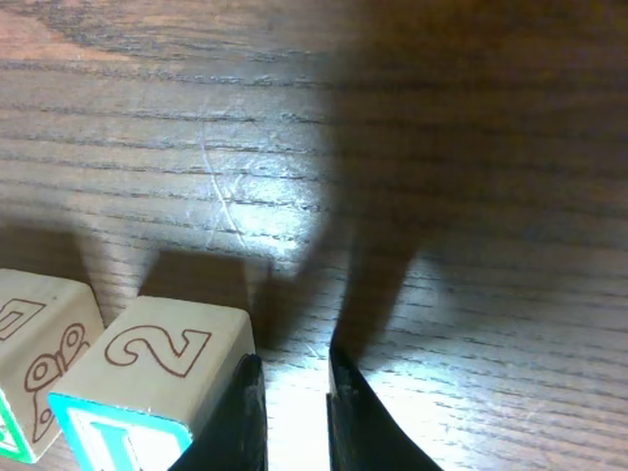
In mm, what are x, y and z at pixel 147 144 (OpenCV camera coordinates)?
(-32, -17, 79)

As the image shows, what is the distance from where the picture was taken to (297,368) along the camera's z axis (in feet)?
0.325

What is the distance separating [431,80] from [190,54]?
3.9cm

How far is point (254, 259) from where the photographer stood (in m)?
0.087

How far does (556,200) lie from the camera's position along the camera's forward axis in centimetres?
6.8

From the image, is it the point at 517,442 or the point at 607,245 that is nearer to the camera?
the point at 607,245

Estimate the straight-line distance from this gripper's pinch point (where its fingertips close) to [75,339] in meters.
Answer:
0.052

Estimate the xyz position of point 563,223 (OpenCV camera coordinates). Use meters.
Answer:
(0.039, -0.002, 0.069)

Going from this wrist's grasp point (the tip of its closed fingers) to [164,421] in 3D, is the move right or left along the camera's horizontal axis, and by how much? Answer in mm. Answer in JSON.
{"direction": "left", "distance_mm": 19}

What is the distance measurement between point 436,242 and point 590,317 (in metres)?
0.029

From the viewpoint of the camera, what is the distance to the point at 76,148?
0.083 m

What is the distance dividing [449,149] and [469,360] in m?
0.044

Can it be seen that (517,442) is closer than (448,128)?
No

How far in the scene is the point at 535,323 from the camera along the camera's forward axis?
79 mm

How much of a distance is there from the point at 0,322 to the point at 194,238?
48 mm

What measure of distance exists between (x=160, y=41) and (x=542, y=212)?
0.068 m

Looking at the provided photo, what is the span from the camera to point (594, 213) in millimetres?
68

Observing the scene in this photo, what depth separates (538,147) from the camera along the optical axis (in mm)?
65

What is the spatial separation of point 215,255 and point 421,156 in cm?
4.6

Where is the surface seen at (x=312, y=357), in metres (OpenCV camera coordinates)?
(-0.001, 0.028, 0.096)

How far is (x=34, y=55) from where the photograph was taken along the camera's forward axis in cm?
7.5

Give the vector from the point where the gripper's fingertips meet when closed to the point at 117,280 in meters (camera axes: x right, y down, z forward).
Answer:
(-0.041, -0.023, 0.004)

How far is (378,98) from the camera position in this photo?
0.217ft
